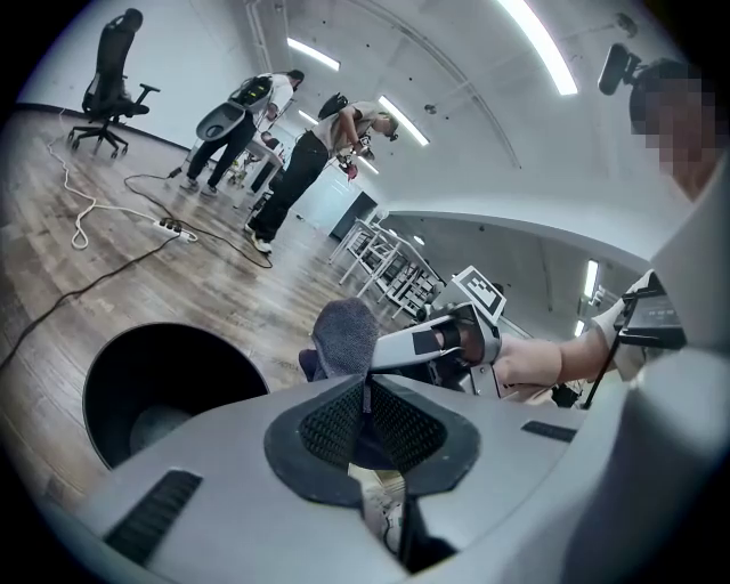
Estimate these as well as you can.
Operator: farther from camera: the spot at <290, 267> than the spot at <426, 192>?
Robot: No
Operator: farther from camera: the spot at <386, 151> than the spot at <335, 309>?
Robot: Yes
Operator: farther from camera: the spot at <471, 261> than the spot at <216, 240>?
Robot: Yes
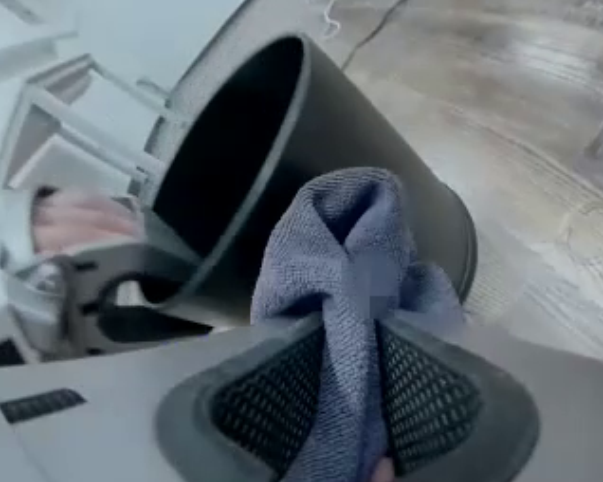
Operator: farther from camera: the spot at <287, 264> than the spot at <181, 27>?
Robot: No
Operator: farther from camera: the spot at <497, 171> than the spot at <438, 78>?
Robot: No
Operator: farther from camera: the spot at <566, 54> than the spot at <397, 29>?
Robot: No
